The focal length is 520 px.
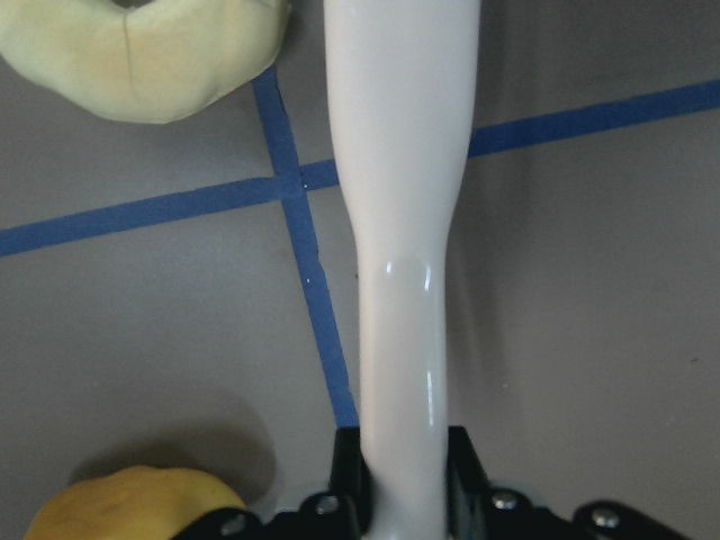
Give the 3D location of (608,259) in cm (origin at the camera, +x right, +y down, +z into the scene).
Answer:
(9.8, -0.5, 20.7)

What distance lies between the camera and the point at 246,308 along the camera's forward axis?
8.25 inches

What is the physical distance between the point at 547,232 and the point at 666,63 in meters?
0.07

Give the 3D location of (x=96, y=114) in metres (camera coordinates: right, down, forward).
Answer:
(-0.086, -0.051, 0.168)

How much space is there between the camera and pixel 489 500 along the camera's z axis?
114mm

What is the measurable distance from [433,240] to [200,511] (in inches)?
5.65

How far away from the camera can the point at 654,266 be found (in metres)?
0.21

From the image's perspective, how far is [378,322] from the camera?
0.13 meters

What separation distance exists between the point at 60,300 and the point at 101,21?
10.9 centimetres

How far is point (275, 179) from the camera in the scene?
0.636 ft

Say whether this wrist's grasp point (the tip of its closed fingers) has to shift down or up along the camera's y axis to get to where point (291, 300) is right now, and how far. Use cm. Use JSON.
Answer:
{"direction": "up", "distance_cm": 4.6}

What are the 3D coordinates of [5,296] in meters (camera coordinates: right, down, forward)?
(-0.141, 0.010, 0.205)

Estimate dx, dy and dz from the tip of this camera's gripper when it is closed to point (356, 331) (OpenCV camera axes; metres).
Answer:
(-0.014, -0.033, 0.054)

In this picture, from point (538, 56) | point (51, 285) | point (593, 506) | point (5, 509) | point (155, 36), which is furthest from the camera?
point (5, 509)

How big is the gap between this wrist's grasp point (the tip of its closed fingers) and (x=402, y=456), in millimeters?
32

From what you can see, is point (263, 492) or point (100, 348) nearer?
point (100, 348)

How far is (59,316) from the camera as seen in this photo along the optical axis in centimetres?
20.9

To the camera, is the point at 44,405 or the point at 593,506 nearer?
the point at 593,506

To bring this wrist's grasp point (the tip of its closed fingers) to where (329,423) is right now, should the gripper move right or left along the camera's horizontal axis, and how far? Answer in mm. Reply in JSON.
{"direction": "left", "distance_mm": 26}

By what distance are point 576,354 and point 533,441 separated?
4.5 cm

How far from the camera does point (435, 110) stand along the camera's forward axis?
0.13m

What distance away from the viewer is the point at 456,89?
0.419 ft

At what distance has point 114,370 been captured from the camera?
0.22 meters

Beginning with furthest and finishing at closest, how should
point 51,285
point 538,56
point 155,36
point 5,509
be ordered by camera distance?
point 5,509 → point 51,285 → point 538,56 → point 155,36

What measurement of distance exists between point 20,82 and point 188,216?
0.236 ft

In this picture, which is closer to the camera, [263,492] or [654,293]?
[654,293]
